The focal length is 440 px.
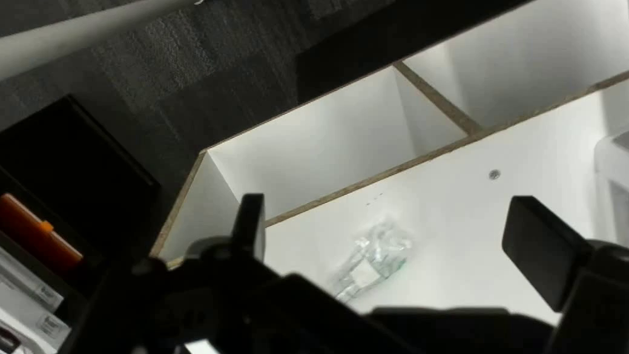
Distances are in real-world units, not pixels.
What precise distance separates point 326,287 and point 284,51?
2.556 feet

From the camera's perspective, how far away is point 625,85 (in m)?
0.32

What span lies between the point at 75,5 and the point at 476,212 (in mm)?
1027

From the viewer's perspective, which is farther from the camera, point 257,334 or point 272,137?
point 272,137

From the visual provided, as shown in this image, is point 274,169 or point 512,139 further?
point 274,169

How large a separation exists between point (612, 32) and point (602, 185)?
0.34 metres

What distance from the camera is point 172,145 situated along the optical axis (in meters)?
1.12

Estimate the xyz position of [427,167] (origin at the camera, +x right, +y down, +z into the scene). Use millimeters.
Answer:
(86, -7, 343)

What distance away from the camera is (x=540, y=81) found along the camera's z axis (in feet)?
1.97

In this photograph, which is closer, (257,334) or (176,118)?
(257,334)

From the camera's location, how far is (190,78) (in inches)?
41.94

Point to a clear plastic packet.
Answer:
(365,272)

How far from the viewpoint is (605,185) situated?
13.55 inches

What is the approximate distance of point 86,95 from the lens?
1.08m

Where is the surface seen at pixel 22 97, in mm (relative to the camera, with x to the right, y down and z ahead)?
(-720, -197, 1080)

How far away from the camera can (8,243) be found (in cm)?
67.4

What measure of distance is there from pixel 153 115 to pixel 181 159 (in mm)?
129

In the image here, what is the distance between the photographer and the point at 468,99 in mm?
611
